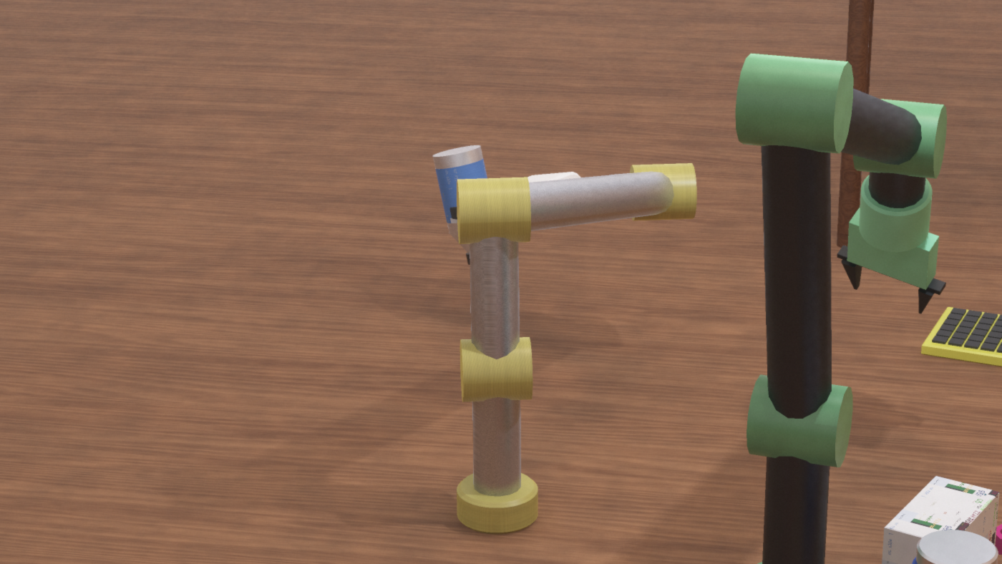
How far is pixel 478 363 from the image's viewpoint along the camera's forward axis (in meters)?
1.968

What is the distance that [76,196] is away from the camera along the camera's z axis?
2.999 meters

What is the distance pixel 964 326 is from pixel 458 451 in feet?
2.192

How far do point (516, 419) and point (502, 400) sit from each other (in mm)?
29

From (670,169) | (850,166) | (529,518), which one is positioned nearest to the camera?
(529,518)

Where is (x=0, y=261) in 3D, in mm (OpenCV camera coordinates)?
(-668, -27, 2750)

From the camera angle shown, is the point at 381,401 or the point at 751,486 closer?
the point at 751,486

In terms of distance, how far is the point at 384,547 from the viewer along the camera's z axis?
1.999 m

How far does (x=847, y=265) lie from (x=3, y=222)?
128.9 centimetres

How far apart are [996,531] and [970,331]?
0.512 m

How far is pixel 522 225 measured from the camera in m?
1.927

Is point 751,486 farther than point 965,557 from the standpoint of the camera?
Yes

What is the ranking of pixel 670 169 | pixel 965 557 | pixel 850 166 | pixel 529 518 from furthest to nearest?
1. pixel 850 166
2. pixel 670 169
3. pixel 529 518
4. pixel 965 557

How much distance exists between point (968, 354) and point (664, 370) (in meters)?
0.355

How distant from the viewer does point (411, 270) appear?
270.4cm

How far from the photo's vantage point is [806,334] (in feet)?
5.636

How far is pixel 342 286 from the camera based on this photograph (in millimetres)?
2651

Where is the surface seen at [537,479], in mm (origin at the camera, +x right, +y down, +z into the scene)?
(37, 204, 2133)

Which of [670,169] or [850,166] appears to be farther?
[850,166]

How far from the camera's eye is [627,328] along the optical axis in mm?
2512

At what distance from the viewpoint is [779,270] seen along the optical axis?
168.9 centimetres

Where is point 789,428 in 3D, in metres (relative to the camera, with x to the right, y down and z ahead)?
(0.248, 0.126, 1.770)

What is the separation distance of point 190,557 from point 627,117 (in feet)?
5.066
